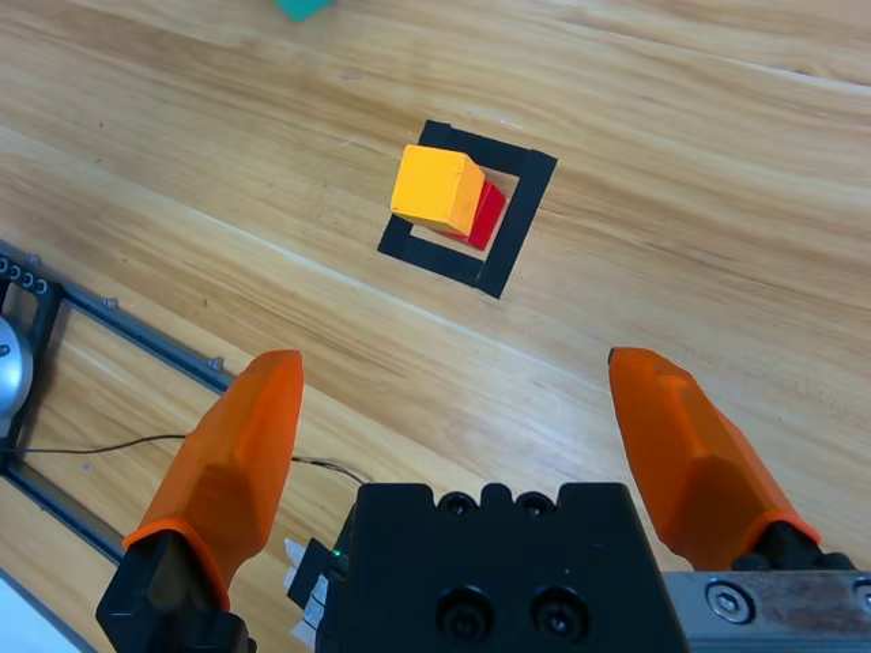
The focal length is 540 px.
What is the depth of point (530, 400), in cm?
36.3
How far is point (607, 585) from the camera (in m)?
0.07
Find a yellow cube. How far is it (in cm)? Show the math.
Location: (440, 182)
Opposite edges: (398, 178), (477, 198)
Apparent size = √((477 − 398)² + (198 − 178)²) = 81 px
True size ≈ 4.9 cm
Depth = focal length × true size / apparent size = 540 × 4.9 / 81 = 32.7 cm
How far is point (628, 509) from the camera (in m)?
0.08
